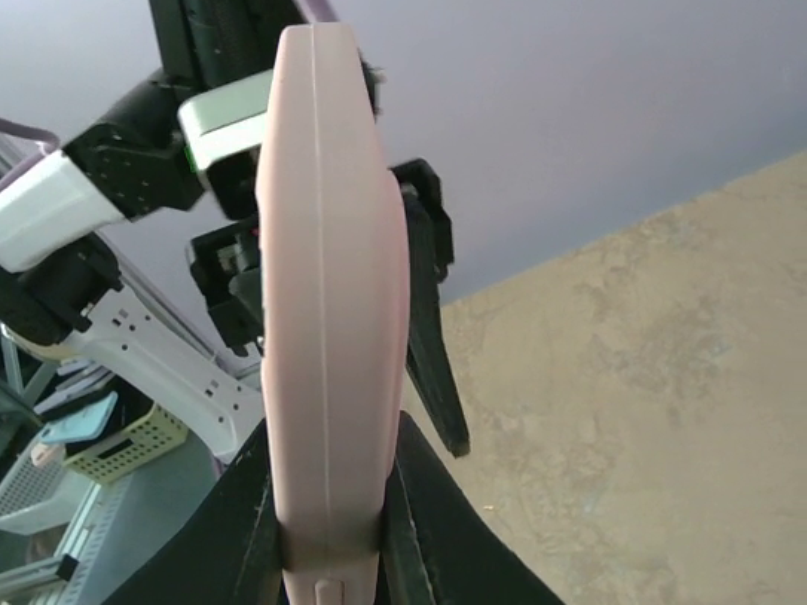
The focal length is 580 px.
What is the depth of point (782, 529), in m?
0.381
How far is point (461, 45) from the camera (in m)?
0.648
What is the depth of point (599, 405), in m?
0.532
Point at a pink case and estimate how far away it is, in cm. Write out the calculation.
Location: (335, 247)
Edge pixels: (265, 316), (407, 312)
Span in pixels = sqrt((407 - 265)^2 + (316 - 312)^2) = 142 px
Real span ≈ 1.3 cm
Depth = focal length * real span / span in pixels = 580 * 1.3 / 142 = 5.3 cm
